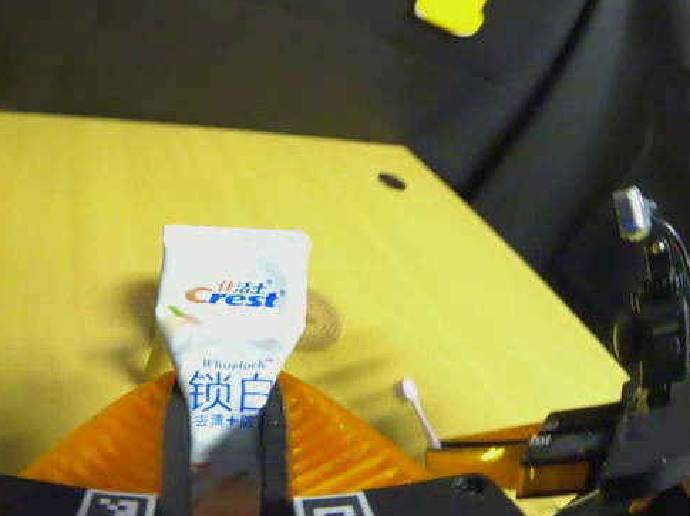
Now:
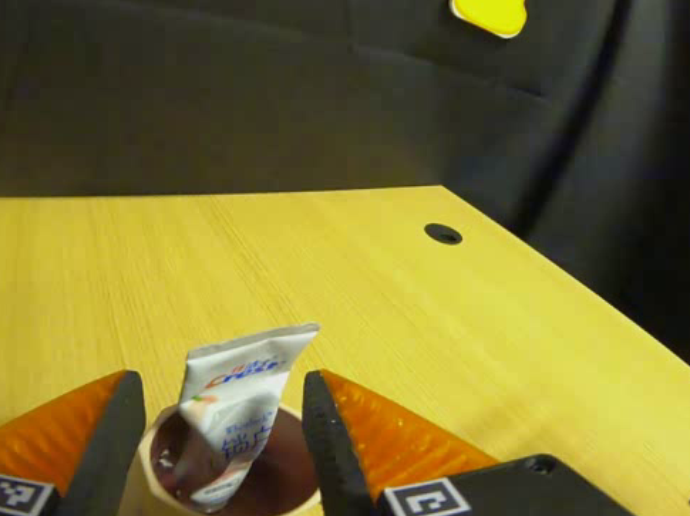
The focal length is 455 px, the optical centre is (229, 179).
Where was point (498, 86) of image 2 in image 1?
[454, 71]
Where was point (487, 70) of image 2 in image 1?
[445, 58]
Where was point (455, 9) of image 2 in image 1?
[419, 10]
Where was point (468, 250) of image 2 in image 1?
[408, 194]
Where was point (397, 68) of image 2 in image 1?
[367, 51]
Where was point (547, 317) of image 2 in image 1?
[460, 251]
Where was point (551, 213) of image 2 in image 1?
[494, 184]
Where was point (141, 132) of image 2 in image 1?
[173, 79]
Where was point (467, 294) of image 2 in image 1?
[396, 222]
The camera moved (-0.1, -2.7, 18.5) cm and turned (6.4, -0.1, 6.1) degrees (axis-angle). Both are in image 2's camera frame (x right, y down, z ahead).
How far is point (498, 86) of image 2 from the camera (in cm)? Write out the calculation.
Match in image 1: (454, 71)
Lens distortion: too large to triangulate
Depth by eye ≈ 55.0 cm
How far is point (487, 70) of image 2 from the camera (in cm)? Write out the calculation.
Match in image 1: (445, 58)
Lens distortion: too large to triangulate
Depth by eye ≈ 52.3 cm
